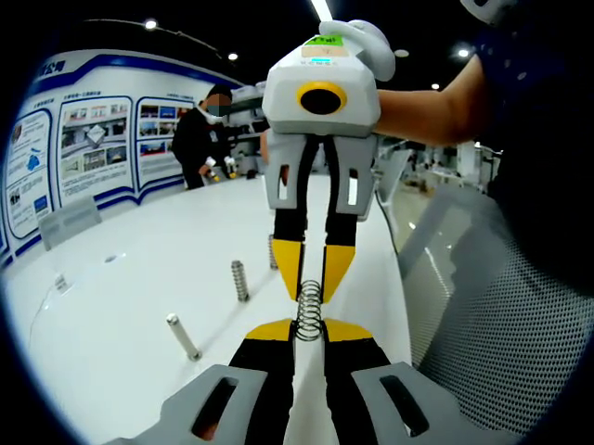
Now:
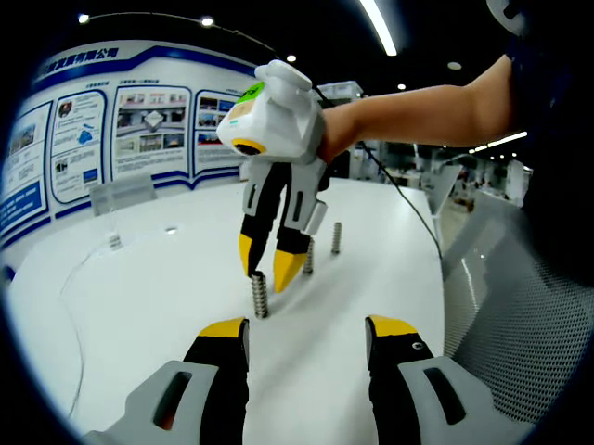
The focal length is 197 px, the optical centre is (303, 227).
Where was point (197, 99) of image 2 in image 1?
[138, 108]
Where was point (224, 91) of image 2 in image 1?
[165, 96]
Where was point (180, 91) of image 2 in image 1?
[121, 101]
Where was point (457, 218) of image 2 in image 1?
[409, 200]
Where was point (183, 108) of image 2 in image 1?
[124, 118]
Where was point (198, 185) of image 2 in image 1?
[144, 199]
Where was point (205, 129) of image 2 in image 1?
[147, 138]
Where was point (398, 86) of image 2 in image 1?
hidden
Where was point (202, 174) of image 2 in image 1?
[147, 187]
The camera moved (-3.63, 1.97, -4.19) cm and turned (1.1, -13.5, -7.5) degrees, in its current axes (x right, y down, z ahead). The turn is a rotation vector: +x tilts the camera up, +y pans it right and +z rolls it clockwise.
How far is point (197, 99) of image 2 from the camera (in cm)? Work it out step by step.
Same point in image 1: (138, 108)
Lens distortion: too large to triangulate
Depth by eye ≈ 171.8 cm
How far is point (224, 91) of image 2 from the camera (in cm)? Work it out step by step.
Same point in image 1: (165, 96)
Lens distortion: too large to triangulate
Depth by eye ≈ 196.5 cm
